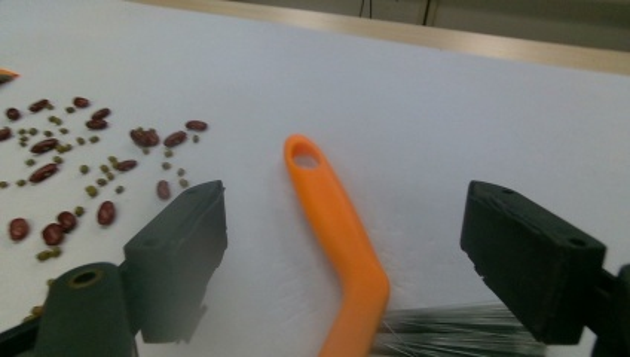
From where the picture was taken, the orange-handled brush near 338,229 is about 0.158m away.
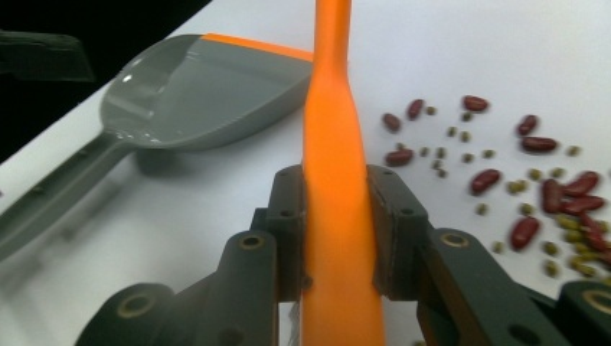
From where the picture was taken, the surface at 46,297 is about 0.192m away.
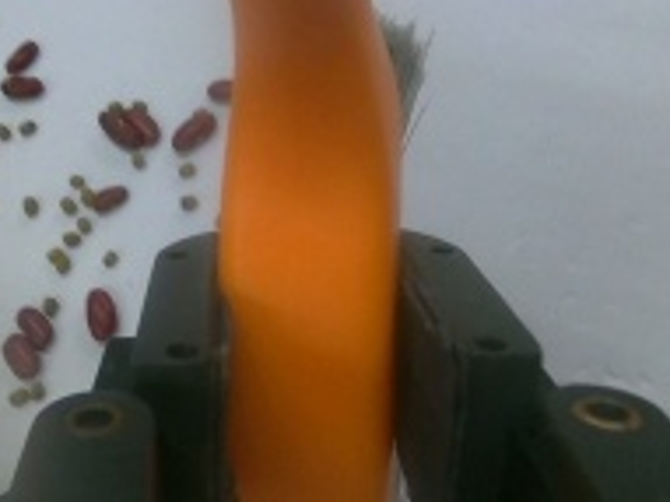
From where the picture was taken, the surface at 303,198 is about 0.087m away.
